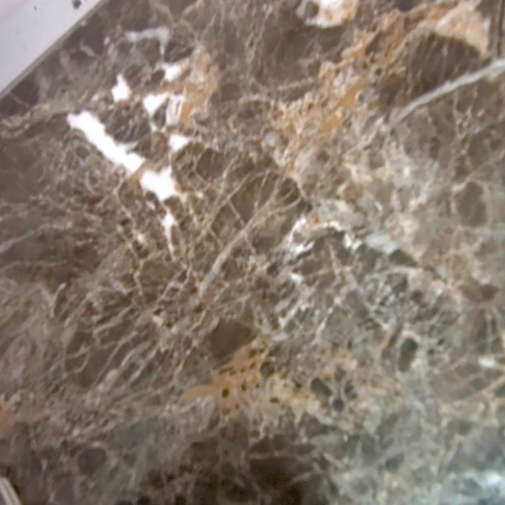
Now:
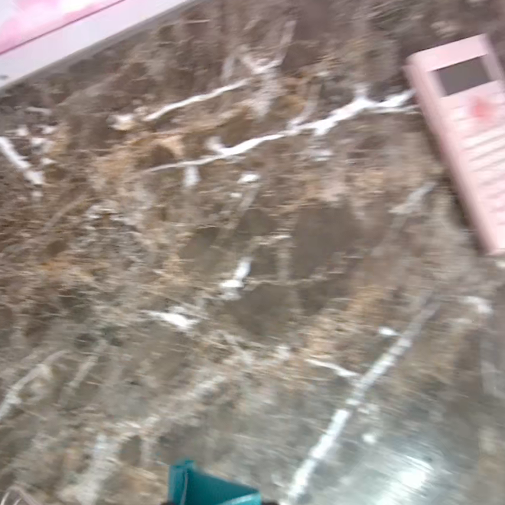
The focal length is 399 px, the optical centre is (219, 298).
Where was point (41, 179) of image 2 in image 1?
[173, 186]
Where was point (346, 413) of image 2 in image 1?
out of view
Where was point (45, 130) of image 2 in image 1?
[165, 74]
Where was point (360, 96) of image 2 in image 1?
out of view
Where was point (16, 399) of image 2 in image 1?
out of view
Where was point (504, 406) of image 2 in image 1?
out of view
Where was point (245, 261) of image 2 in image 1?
out of view
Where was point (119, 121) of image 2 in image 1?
[323, 7]
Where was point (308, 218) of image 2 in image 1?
out of view
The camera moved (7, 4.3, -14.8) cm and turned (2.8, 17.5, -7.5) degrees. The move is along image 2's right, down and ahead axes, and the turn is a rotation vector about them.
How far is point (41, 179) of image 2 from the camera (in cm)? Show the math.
In image 1: (173, 186)
Lens distortion: small, but non-square pixels can throw off triangulation
Depth ≈ 25.2 cm
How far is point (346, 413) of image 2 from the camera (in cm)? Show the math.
In image 1: out of view, so can't triangulate
Depth ≈ 27.4 cm
